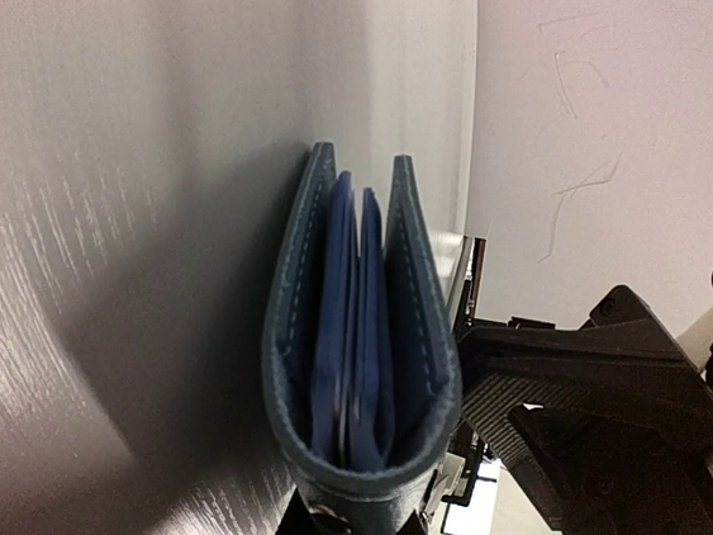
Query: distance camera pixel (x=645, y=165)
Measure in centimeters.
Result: 53.2
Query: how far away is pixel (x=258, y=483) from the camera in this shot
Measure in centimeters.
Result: 9.5
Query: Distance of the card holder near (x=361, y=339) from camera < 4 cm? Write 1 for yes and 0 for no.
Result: 0
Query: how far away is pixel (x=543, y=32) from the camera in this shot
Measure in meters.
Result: 0.490
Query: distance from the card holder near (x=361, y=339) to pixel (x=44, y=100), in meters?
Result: 0.050
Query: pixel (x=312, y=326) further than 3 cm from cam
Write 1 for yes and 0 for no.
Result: 1
